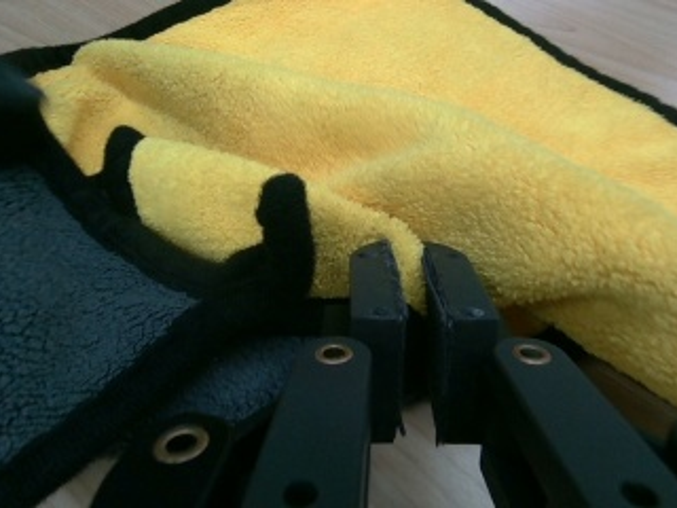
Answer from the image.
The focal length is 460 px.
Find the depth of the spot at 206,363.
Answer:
Around 4.2 inches
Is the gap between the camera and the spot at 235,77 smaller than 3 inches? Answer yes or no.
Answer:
No
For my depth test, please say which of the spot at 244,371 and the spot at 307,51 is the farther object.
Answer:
The spot at 307,51
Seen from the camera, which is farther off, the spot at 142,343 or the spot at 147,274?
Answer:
The spot at 147,274
